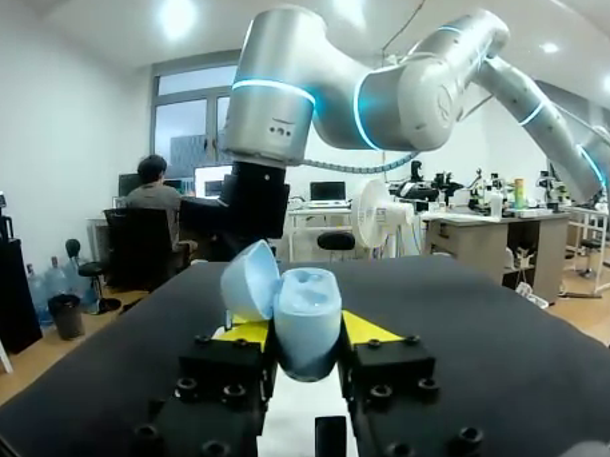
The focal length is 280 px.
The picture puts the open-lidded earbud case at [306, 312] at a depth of 10.6 cm.
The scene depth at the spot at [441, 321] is 34.9 cm.
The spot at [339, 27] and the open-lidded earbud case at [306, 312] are 286.8 cm apart.
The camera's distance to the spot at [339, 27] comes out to 218.1 cm.
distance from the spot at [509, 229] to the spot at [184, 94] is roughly 347.6 cm
